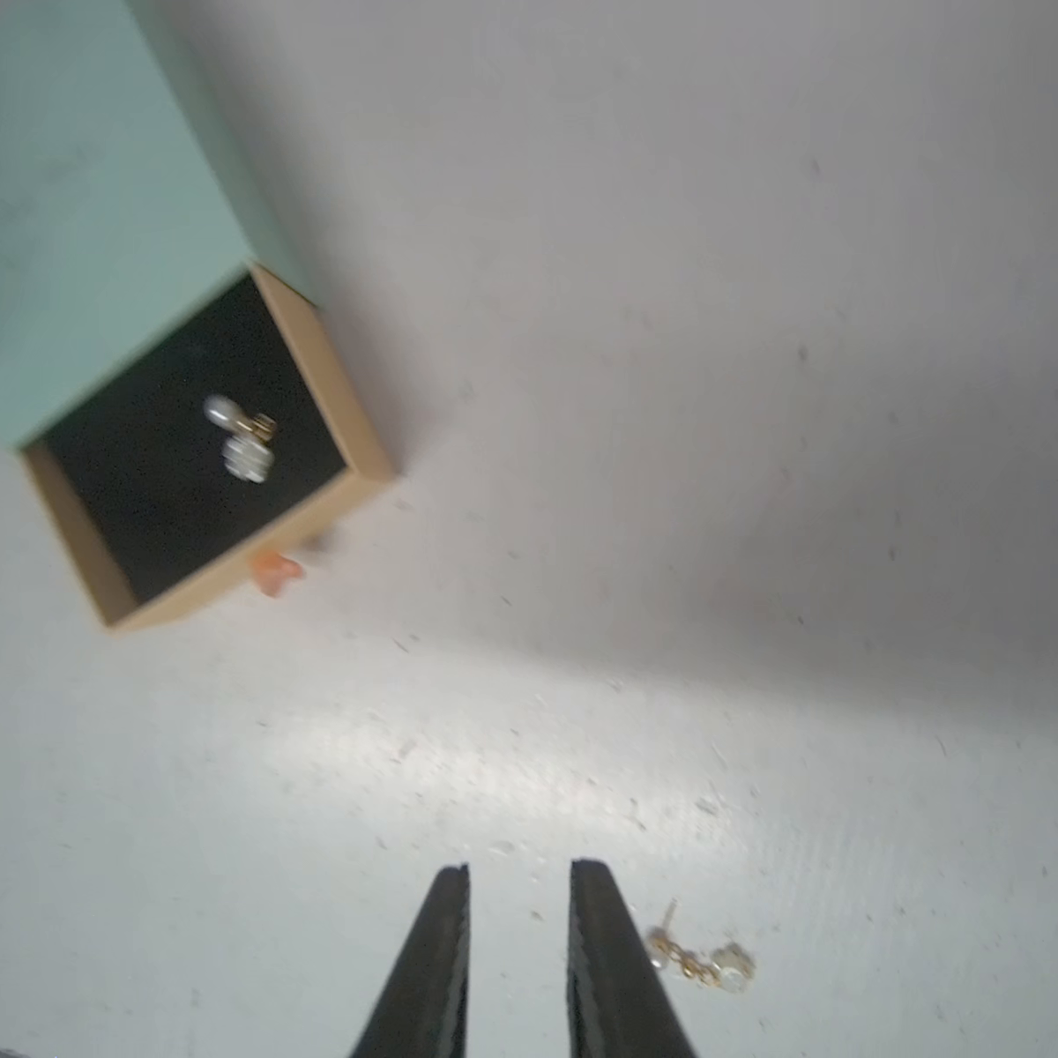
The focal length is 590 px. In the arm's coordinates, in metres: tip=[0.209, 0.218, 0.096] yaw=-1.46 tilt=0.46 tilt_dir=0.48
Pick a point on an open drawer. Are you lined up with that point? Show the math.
Open drawer: at (322, 367)
Going straight down, the gripper lands at: (522, 711)
Offset right in the image ≈ -0.054 m
Offset up in the image ≈ 0.092 m
Image right, in the arm's axes = (cos(yaw), sin(yaw)) = (cos(-1.46), sin(-1.46)) = (0.111, -0.994)
Image up, in the arm's axes = (-sin(yaw), cos(yaw)) = (0.994, 0.111)
Move = offset right × image right + offset up × image up = -0.054 × (0.111, -0.994) + 0.092 × (0.994, 0.111) = (0.085, 0.064) m
Target = tip + move = (0.209, 0.218) + (0.085, 0.064) = (0.294, 0.282) m
Distance to move = √(0.085² + 0.064²) = 0.106 m
Lined up (within 0.02 m)? 0.106 ≥ 0.02, so no
